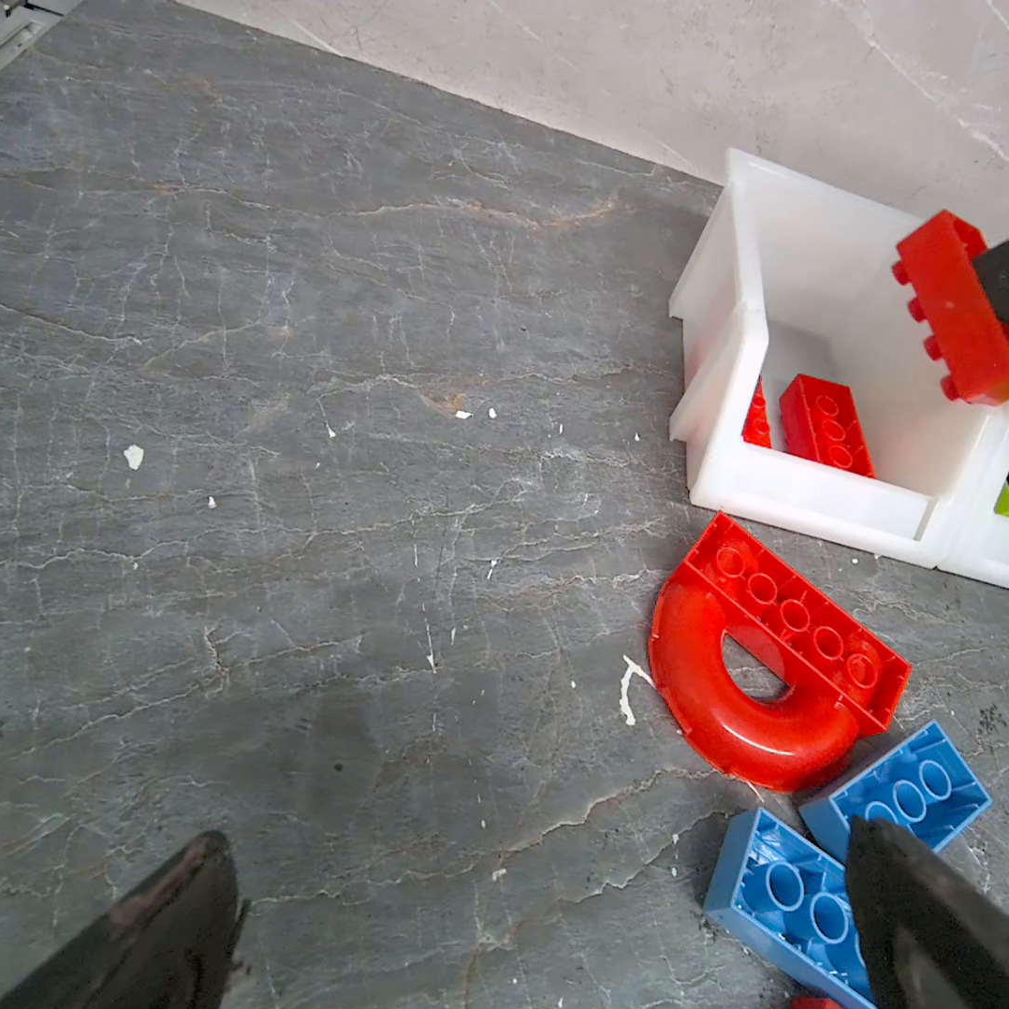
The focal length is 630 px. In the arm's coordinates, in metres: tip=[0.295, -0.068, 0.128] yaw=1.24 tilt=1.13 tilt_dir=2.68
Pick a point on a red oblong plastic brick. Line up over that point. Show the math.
Red oblong plastic brick: pixel (780, 743)
Going straight down, the gripper lands at: (445, 953)
Error right in the image ≈ 0.117 m
Error up in the image ≈ 0.060 m
Image right, in the arm's axes = (cos(yaw), sin(yaw)) = (cos(1.24), sin(1.24)) = (0.325, 0.946)
Image up, in the arm's axes = (-sin(yaw), cos(yaw)) = (-0.946, 0.325)
Move = error right · image right + error up · image up = 0.117 · (0.325, 0.946) + 0.060 · (-0.946, 0.325) = (-0.019, 0.130) m
New position = tip + move = (0.295, -0.068) + (-0.019, 0.130) = (0.276, 0.062) m
Distance to move = √((-0.019)² + 0.130²) = 0.131 m
Already lined up (within 0.02 m)? 0.131 ≥ 0.02, so no
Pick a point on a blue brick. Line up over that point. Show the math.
Blue brick: pixel (917, 786)
Going straight down, the gripper lands at: (445, 953)
Error right in the image ≈ 0.167 m
Error up in the image ≈ 0.047 m
Image right, in the arm's axes = (cos(yaw), sin(yaw)) = (cos(1.24), sin(1.24)) = (0.325, 0.946)
Image up, in the arm's axes = (-sin(yaw), cos(yaw)) = (-0.946, 0.325)
Move = error right · image right + error up · image up = 0.167 · (0.325, 0.946) + 0.047 · (-0.946, 0.325) = (0.010, 0.173) m
New position = tip + move = (0.295, -0.068) + (0.010, 0.173) = (0.305, 0.105) m
Distance to move = √(0.010² + 0.173²) = 0.173 m
Already lined up (within 0.02 m)? 0.173 ≥ 0.02, so no
